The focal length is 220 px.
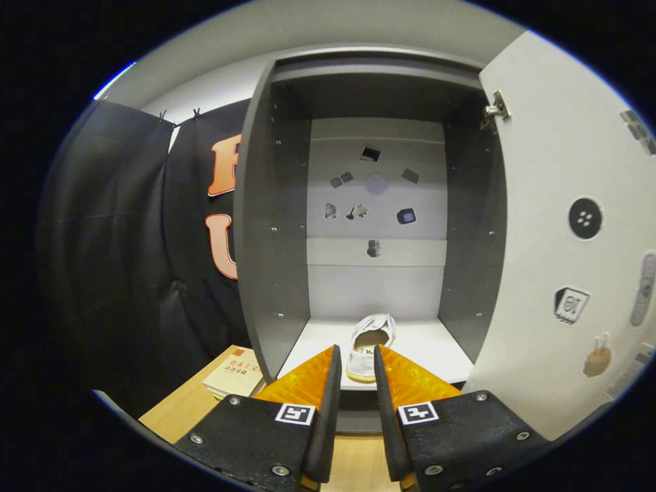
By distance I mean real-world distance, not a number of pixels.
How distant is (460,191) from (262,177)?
36.2 centimetres

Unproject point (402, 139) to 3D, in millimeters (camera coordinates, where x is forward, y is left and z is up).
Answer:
(469, -172, 302)

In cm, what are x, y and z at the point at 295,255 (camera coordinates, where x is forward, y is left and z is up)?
(43.6, 6.4, -2.2)

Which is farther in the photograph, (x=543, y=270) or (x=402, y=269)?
(x=402, y=269)

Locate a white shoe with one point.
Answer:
(369,345)

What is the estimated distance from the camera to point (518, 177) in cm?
18.0

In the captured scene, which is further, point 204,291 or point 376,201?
point 204,291

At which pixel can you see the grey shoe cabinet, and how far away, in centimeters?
(271, 226), 33.4 centimeters

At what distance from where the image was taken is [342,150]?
19.42 inches

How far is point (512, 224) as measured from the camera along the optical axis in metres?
0.203

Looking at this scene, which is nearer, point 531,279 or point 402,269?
point 531,279

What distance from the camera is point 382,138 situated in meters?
0.477

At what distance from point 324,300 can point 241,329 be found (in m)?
0.471

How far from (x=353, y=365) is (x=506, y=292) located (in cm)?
25.2

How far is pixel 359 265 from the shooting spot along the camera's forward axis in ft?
1.615

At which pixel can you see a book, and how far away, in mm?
[234, 374], 493 mm

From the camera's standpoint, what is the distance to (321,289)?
51.0cm

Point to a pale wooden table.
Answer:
(185, 409)

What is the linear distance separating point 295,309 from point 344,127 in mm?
497

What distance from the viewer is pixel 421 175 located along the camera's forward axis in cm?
46.6

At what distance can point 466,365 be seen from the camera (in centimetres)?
26.2
